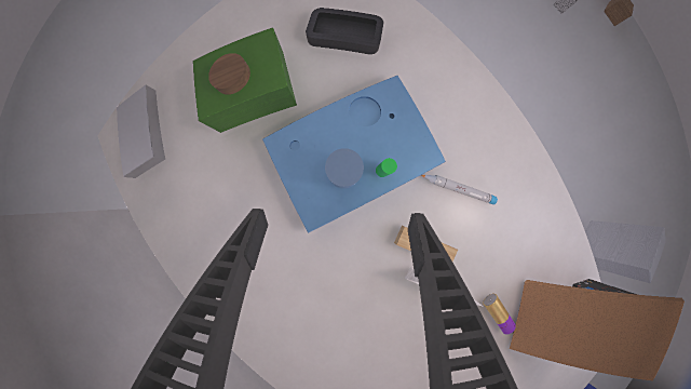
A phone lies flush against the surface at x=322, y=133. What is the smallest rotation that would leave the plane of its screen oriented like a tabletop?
Roughly 0 degrees.
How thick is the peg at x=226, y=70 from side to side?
Roughly 3.9 cm.
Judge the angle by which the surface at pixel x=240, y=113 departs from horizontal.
Roughly 90 degrees.
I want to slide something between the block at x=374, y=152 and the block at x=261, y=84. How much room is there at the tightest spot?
Roughly 2.4 cm.
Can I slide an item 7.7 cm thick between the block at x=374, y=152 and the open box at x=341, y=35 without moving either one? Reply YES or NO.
NO.
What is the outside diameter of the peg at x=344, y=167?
Roughly 3.1 cm.
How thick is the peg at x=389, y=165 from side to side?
Roughly 1.4 cm.
